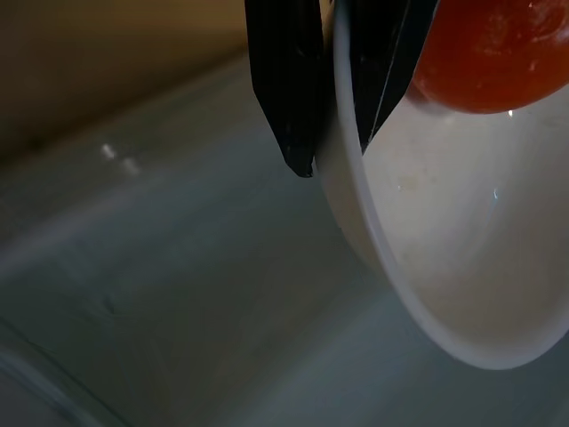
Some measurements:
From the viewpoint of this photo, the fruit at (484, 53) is 0.095 metres away.
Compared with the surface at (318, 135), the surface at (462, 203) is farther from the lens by 0.065 metres.
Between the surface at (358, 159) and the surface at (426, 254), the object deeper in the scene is the surface at (426, 254).
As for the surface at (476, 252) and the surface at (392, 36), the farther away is the surface at (476, 252).
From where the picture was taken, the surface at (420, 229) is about 0.134 metres away.
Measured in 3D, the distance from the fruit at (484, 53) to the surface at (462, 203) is 0.066 metres.
